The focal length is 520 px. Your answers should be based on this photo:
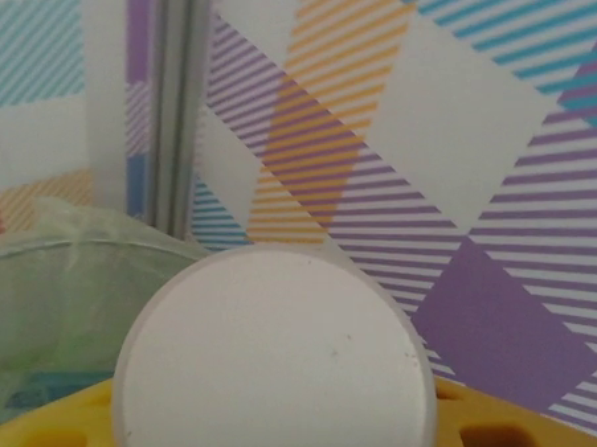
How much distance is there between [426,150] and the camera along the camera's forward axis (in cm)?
29.5

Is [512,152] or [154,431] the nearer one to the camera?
[154,431]

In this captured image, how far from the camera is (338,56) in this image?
1.064 ft

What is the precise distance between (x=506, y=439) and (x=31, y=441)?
6.5 centimetres

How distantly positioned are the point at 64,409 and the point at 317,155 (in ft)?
1.020

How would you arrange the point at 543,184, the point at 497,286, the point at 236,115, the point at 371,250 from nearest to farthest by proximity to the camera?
the point at 543,184 → the point at 497,286 → the point at 371,250 → the point at 236,115

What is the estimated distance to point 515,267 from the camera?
0.275 m

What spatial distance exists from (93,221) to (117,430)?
0.256 metres

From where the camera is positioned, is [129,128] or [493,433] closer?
[493,433]

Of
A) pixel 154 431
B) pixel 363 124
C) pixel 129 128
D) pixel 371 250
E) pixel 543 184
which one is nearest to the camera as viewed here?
pixel 154 431

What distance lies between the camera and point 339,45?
1.054 ft

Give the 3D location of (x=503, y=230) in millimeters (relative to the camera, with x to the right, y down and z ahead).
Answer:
(105, 4, 274)

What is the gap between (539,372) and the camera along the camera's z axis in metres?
0.285

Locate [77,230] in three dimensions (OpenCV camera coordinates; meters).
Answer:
(-0.126, 0.004, 0.289)

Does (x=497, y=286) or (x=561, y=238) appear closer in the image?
(x=561, y=238)

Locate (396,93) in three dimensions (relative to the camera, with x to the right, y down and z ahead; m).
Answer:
(0.056, -0.075, 0.299)

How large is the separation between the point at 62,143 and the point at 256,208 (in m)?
0.187

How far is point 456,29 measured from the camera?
25.7 cm

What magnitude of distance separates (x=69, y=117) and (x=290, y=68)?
21.4 centimetres

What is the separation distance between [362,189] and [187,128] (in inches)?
8.67

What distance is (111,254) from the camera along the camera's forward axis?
0.300 meters

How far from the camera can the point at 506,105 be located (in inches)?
9.85

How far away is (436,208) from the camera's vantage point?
11.96 inches
